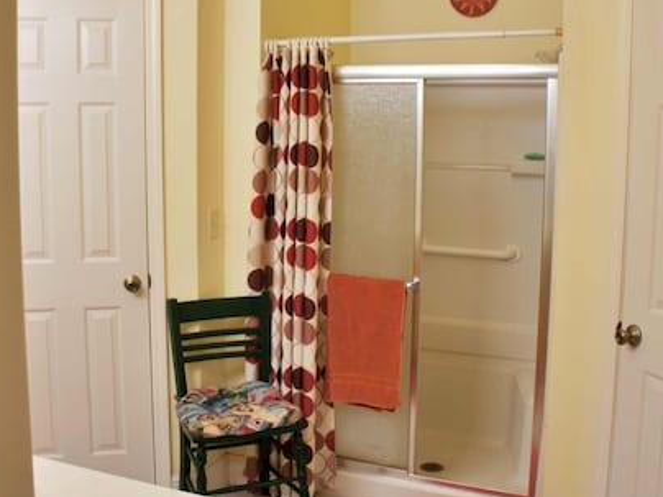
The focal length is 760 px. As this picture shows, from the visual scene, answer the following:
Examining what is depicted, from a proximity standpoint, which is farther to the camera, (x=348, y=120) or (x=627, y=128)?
(x=348, y=120)

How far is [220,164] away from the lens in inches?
131

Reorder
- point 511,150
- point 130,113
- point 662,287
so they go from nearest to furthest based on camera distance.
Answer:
point 662,287
point 130,113
point 511,150

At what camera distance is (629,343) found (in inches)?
93.9

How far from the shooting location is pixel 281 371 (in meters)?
3.24

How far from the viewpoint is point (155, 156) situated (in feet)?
10.3

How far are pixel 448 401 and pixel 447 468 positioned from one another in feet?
1.35

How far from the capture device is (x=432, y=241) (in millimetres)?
3930

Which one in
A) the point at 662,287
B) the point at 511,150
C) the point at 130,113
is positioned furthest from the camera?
the point at 511,150

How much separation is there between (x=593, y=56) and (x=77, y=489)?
2033 mm

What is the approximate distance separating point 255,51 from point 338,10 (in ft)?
2.43

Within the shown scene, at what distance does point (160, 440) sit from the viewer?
10.8 feet

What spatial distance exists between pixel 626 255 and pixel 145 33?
201cm

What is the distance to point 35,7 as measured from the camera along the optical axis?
3.02 m

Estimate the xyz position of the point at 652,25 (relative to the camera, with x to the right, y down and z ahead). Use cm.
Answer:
(95, -66, 221)

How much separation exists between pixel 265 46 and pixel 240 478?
6.21ft

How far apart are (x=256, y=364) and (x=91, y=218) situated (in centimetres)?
92

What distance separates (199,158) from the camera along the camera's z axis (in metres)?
3.18

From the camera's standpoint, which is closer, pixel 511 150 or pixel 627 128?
pixel 627 128

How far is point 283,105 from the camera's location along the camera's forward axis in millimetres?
3120

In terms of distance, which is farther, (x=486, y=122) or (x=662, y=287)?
(x=486, y=122)

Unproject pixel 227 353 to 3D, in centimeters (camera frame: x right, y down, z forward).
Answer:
(-44, 44, 329)

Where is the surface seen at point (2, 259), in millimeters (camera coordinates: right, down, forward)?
(-333, 11, 783)
